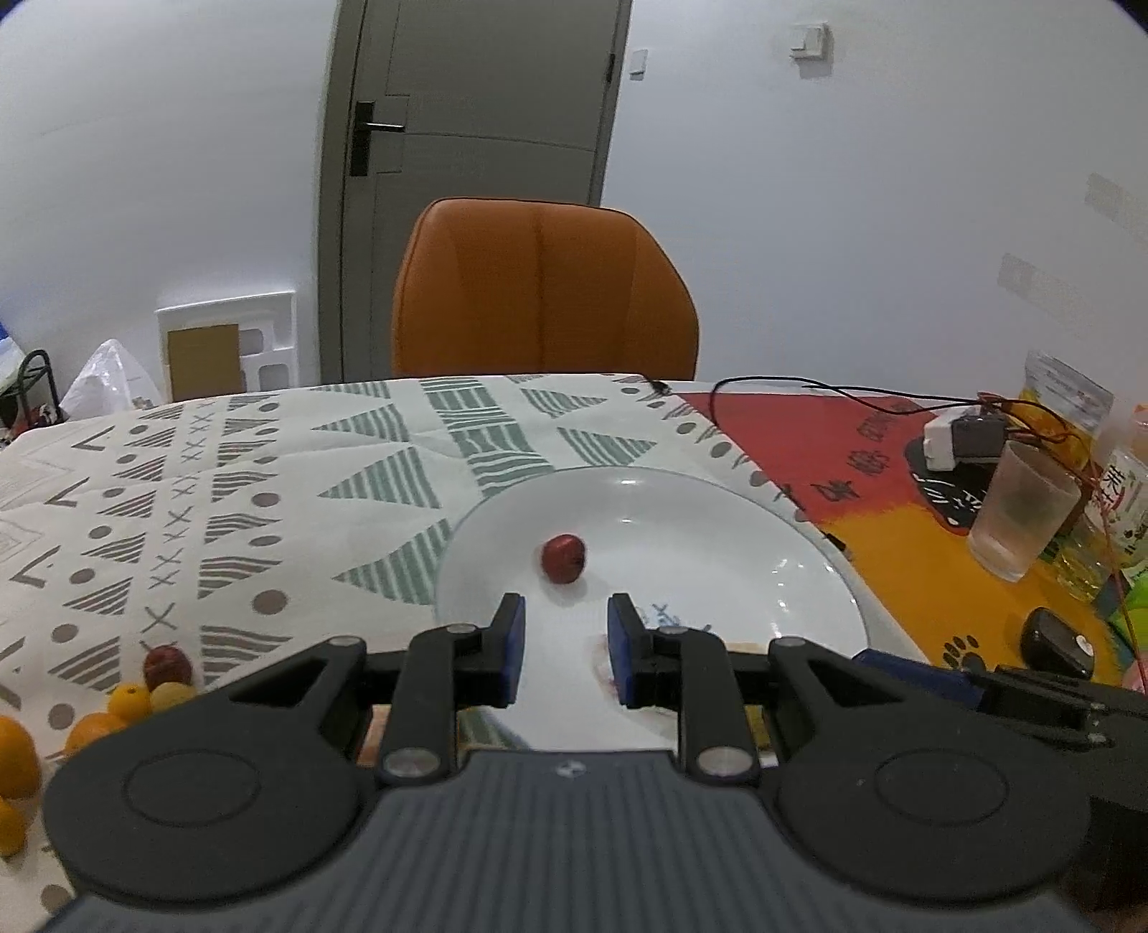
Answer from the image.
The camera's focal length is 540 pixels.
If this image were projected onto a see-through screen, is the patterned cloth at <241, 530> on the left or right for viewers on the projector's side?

left

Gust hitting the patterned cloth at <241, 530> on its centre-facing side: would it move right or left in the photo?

left

